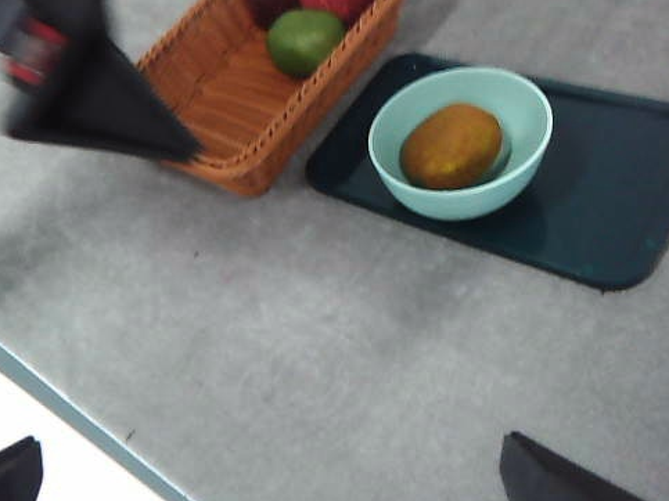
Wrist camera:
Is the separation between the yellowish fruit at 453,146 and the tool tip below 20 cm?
no
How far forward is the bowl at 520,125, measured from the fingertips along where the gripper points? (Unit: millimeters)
358 mm
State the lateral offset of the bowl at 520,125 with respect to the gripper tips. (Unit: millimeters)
177 mm right
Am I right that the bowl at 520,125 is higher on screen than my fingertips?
yes
